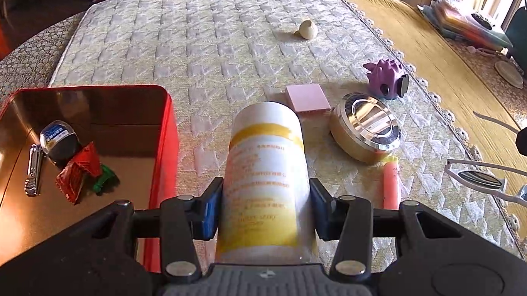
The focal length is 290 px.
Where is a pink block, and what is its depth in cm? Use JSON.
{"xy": [304, 96], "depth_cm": 32.4}
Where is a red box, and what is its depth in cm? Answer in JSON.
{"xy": [130, 124], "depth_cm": 27.0}
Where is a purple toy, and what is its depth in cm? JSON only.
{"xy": [388, 79], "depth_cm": 32.2}
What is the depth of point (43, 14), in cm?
137.6
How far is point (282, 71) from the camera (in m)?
0.371
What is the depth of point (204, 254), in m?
0.202
